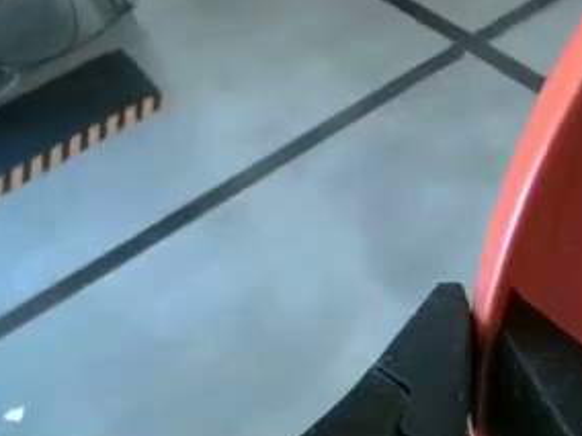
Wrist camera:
Question: Would you say the surface at (52,187) lies more than 20 ft from where the camera is? True or false?
Answer: false

Question: From the camera's point of view, which is nearer: the surface at (496,138) or the surface at (384,62)?
Answer: the surface at (496,138)

Question: how far away is the surface at (173,391) from the camera in this shot
(in feet) A rough figure will do.
Answer: 5 ft

